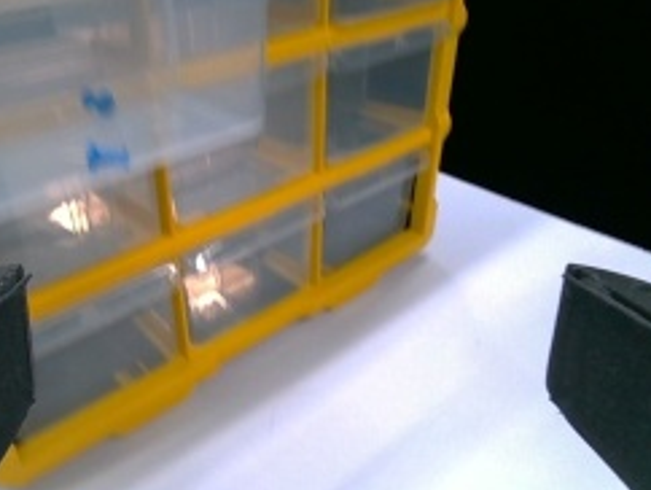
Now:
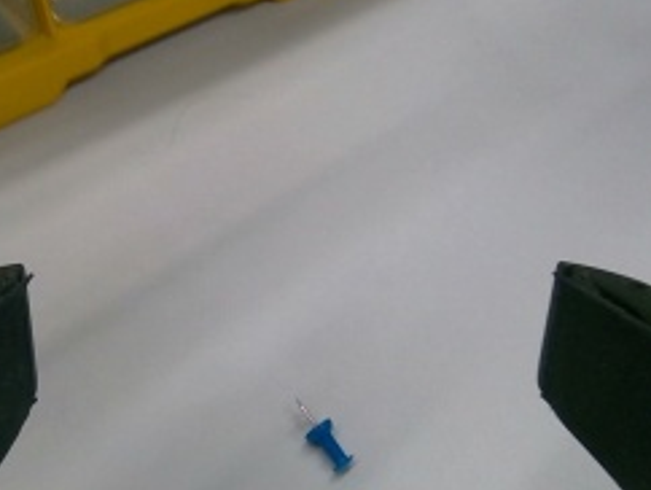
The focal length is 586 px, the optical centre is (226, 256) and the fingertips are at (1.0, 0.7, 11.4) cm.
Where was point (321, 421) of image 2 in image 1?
out of view
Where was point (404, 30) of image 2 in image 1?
[424, 333]
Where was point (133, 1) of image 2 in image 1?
[237, 325]
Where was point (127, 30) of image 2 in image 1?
[235, 347]
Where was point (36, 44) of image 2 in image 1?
[176, 363]
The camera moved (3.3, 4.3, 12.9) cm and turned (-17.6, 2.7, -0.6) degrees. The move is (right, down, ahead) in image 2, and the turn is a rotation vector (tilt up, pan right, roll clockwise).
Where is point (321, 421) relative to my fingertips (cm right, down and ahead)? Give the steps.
Same point in image 1: out of view, so can't triangulate
Depth by eye: about 17.3 cm
Right of the camera = (x - centre x) * depth / focal length = (321 - 226) * 17.3 / 586 = 2.8 cm
Down from the camera = (y - centre y) * depth / focal length = (421 - 256) * 17.3 / 586 = 4.9 cm
From the fingertips = (right, down, depth) - fingertips = (2.8, 4.9, 17.3) - (1.0, 0.7, 11.4) = (1.8, 4.2, 5.9) cm
Would closing now pinch that exact spot? no
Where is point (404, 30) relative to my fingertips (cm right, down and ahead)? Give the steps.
Same point in image 1: (424, 333)
Lens distortion: small
With the camera's turn undone = (424, 333) rotated by (17.6, -2.7, 0.6) degrees = (395, 154)
Shift in y = 154 - 30 = 124 px
Pixels from centre = 154 - 256 = -102 px
Depth = (focal length * move down - pixels from centre * move ahead) / shift = (586 * 4.3 - (-102) * 12.9) / 124 = (2519.8 - (-1315.8)) / 124 = 3835.6 / 124 = 30.9 cm
Right of the camera = (x - centre x) * depth / focal length = (404 - 226) * 30.9 / 586 = 9.4 cm
Down from the camera = (y - centre y) * depth / focal length = (30 - 256) * 30.9 / 586 = -11.9 cm
From the fingertips = (right, down, depth) - fingertips = (9.4, -11.9, 30.9) - (1.0, 0.7, 11.4) = (8.4, -12.6, 19.5) cm
Would closing now pinch that exact spot? no
